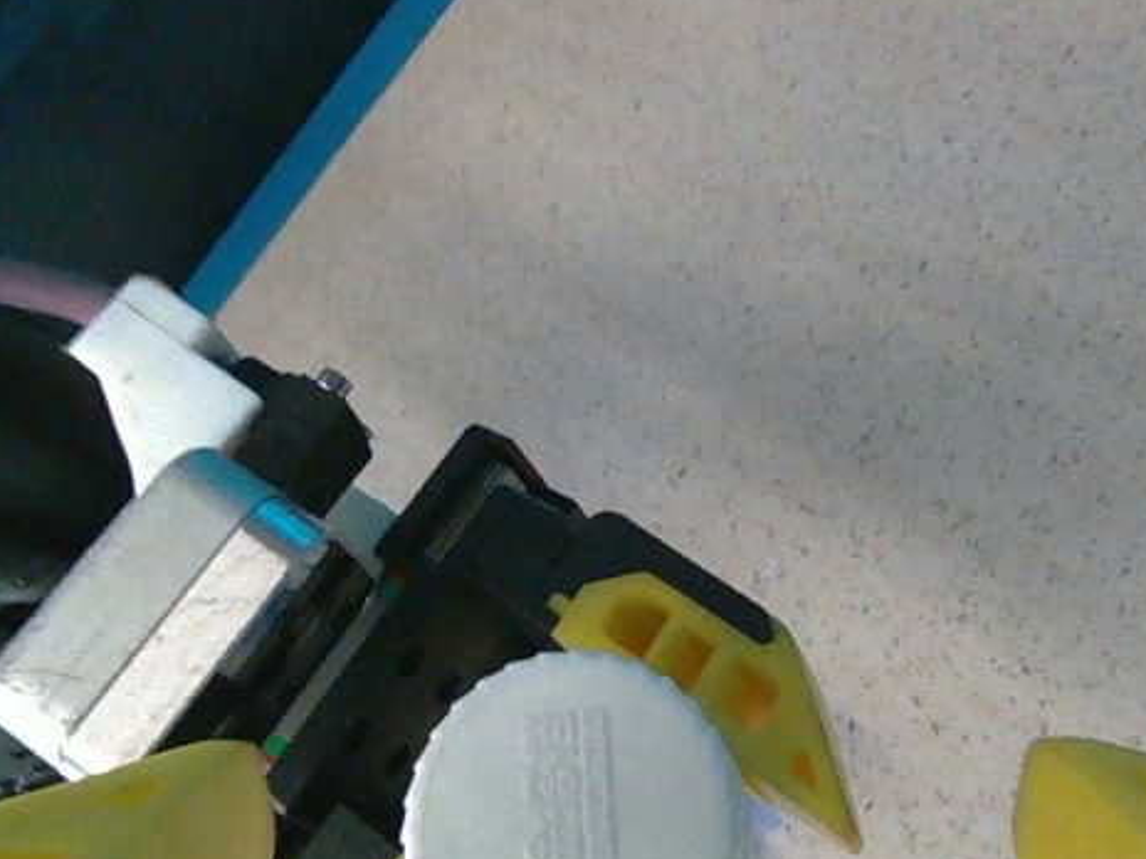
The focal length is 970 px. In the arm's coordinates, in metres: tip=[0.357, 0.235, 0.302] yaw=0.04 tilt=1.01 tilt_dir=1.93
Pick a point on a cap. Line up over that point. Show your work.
Cap: pixel (571, 828)
Going straight down, the gripper lands at: (739, 812)
Error right in the picture ≈ -0.018 m
Error up in the picture ≈ -0.001 m
Picture right, in the arm's axes = (cos(yaw), sin(yaw)) = (cos(0.04), sin(0.04)) = (0.999, 0.040)
Picture up, in the arm's axes = (-sin(yaw), cos(yaw)) = (-0.040, 0.999)
Move = error right · picture right + error up · picture up = -0.018 · (0.999, 0.040) + (-0.001) · (-0.040, 0.999) = (-0.018, -0.002) m
Goal = tip + move = (0.357, 0.235) + (-0.018, -0.002) = (0.339, 0.233) m
Distance to move = √((-0.018)² + (-0.002)²) = 0.018 m
Lined up before the move (within 0.02 m)? 0.018 < 0.02, so yes
